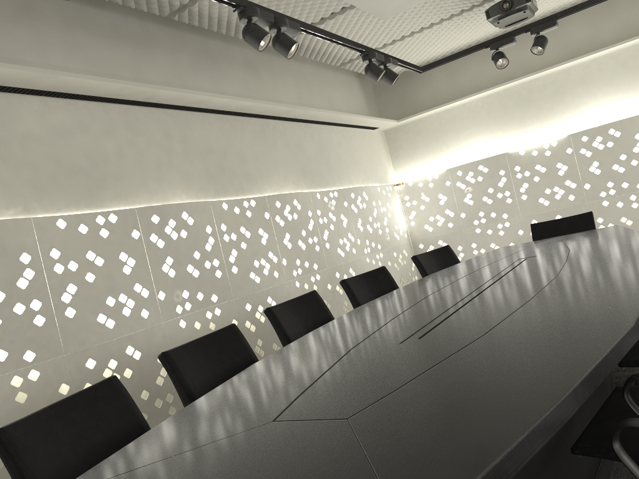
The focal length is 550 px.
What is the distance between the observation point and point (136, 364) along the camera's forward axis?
9.30 feet

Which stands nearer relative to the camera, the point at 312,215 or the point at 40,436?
the point at 40,436

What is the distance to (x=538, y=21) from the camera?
3759 mm

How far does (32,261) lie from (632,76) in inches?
196

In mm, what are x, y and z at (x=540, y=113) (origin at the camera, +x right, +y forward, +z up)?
(2138, 5349, 1215)

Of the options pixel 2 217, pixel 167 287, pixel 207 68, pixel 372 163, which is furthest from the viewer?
pixel 372 163

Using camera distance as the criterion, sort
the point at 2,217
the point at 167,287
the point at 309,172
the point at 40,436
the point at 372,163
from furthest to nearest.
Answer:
1. the point at 372,163
2. the point at 309,172
3. the point at 167,287
4. the point at 2,217
5. the point at 40,436

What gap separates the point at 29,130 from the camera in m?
2.68

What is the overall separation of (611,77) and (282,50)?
12.2ft

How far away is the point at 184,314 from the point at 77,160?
1.03 m

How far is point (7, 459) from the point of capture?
1202mm

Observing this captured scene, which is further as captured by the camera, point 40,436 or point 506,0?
point 506,0

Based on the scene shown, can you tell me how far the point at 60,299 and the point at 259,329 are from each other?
1417mm

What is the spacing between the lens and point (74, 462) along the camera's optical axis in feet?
4.39

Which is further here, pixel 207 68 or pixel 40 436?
pixel 207 68

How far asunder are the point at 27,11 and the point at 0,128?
0.68m

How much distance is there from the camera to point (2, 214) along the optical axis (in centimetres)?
250

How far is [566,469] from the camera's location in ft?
5.07

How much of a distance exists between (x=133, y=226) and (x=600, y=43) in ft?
14.5

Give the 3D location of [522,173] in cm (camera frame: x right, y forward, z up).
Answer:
(197, 537, 65)

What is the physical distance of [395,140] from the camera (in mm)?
6160

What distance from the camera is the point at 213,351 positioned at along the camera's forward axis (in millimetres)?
2033

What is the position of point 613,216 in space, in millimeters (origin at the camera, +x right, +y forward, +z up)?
(2662, 5018, 207)
